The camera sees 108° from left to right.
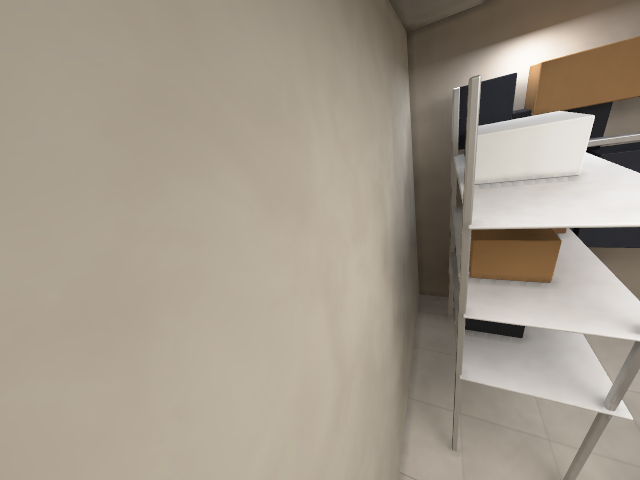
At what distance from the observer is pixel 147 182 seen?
218mm

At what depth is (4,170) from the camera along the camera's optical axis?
14.6cm

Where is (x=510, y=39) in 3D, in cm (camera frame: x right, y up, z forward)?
(133.2, 140.2, 161.8)

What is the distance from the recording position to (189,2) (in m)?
0.253

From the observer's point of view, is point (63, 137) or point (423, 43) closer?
point (63, 137)

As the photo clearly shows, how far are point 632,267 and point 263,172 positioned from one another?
10.392 feet

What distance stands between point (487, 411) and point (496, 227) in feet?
5.742

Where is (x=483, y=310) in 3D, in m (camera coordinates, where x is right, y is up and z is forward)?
(0.727, -0.313, 1.028)

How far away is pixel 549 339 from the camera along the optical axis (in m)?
1.285

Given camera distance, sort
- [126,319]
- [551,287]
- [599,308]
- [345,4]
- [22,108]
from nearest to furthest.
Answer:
[22,108] → [126,319] → [345,4] → [599,308] → [551,287]

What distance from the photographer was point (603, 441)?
147.1cm

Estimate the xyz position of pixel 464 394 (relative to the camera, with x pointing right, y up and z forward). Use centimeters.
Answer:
(116.7, -124.7, 186.8)

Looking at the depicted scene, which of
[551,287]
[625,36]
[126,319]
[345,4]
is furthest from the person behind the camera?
[625,36]

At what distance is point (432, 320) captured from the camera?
8.398 feet

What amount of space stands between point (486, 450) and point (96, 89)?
2430 millimetres

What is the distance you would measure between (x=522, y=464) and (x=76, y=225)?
2.416m

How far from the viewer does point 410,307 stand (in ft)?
6.917

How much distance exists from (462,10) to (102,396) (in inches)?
100.79

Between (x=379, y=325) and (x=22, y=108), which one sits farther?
(x=379, y=325)

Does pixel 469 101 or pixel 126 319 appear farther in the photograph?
pixel 469 101

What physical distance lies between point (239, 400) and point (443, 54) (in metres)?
2.462

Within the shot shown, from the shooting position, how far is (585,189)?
888mm

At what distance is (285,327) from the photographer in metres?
0.412
